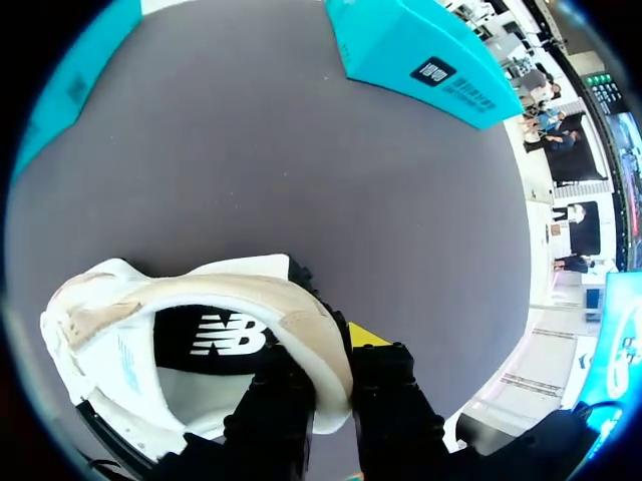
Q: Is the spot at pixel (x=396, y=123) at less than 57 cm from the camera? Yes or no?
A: Yes
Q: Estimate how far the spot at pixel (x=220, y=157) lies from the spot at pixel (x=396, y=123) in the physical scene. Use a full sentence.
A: The spot at pixel (x=396, y=123) and the spot at pixel (x=220, y=157) sit about 22.7 cm from each other.
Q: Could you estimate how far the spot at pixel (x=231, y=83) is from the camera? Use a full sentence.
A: The z-distance from the camera to the spot at pixel (x=231, y=83) is 16.3 cm.
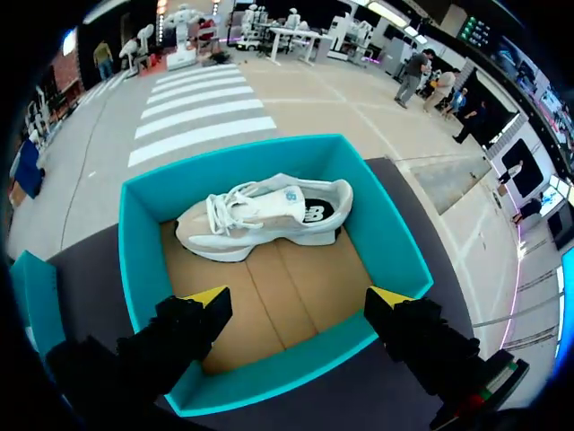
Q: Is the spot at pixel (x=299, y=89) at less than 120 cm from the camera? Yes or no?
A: No
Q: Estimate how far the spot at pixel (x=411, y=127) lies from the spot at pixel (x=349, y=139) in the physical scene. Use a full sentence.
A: The spot at pixel (x=349, y=139) and the spot at pixel (x=411, y=127) sit about 184.3 cm from each other.
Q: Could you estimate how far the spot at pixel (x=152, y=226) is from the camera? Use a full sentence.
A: The z-distance from the camera to the spot at pixel (x=152, y=226) is 25.4 cm.
